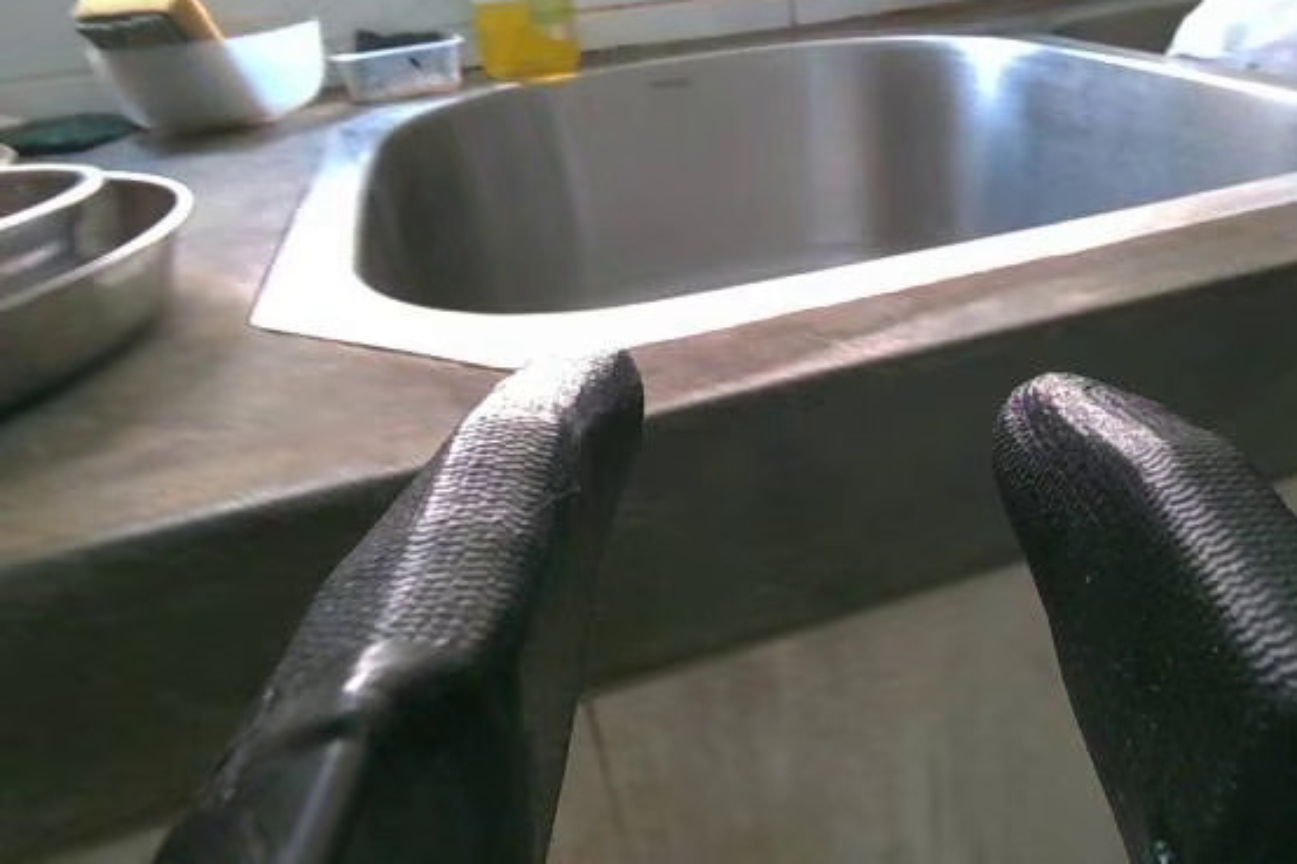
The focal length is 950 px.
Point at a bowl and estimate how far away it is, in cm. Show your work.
Position in the image: (242, 80)
Endpoints: (203, 41), (214, 129)
Apparent span = √((214 − 203)² + (129 − 41)²) = 89 px
Actual span ≈ 5.3 cm
Distance = focal length × actual span / apparent span = 950 × 5.3 / 89 = 56.6 cm
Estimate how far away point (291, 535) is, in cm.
20.0
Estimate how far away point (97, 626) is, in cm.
19.6
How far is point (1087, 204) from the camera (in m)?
0.594
